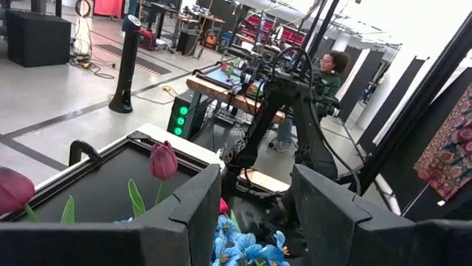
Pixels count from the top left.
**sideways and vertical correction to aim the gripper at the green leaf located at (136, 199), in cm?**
15.1 cm left, 14.2 cm down

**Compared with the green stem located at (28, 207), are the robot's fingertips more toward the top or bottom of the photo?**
top

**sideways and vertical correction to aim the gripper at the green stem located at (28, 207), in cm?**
23.3 cm left, 10.3 cm down

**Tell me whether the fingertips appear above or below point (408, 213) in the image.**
above

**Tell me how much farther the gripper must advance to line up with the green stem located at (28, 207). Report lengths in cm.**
11.2 cm

